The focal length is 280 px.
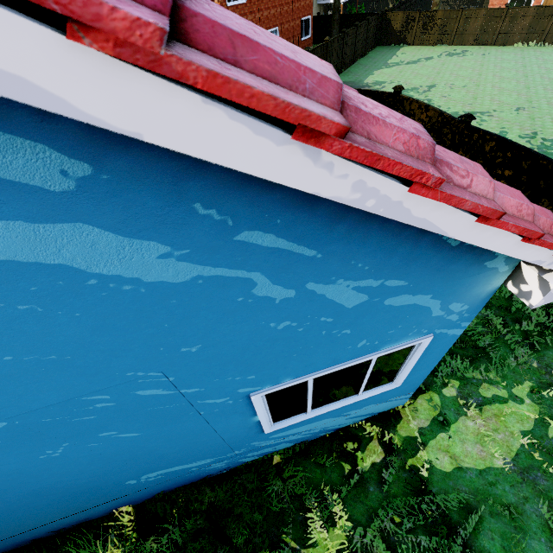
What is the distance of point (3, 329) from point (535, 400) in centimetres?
735

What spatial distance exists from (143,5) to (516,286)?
3.12 meters

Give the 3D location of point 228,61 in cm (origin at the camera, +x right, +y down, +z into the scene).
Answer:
(-12, -52, 67)

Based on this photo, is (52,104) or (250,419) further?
(250,419)

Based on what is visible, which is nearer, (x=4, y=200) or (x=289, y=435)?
(x=4, y=200)

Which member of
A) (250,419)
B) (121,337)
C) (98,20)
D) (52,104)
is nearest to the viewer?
(98,20)

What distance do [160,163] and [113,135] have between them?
154 millimetres

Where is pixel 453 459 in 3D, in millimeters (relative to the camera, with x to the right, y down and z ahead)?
(2913, 3013, 4559)

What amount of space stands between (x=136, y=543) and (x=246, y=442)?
2316 mm

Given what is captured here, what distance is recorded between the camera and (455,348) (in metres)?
5.80

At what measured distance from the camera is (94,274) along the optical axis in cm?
122

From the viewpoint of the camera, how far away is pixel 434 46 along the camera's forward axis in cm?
2523

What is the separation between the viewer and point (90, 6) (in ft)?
1.58

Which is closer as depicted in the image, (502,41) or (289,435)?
(289,435)

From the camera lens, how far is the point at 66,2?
0.47 meters

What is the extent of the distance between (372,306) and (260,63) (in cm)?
182

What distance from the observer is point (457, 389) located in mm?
5266

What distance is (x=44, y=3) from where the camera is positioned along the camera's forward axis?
466 mm

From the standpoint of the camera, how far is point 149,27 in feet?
1.71

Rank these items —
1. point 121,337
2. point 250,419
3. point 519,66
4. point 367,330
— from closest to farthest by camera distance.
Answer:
point 121,337 → point 367,330 → point 250,419 → point 519,66

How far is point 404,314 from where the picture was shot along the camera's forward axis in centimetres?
243

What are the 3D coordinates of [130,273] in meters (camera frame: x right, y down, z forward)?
(-0.67, -0.01, 1.27)

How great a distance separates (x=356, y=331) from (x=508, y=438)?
180 inches
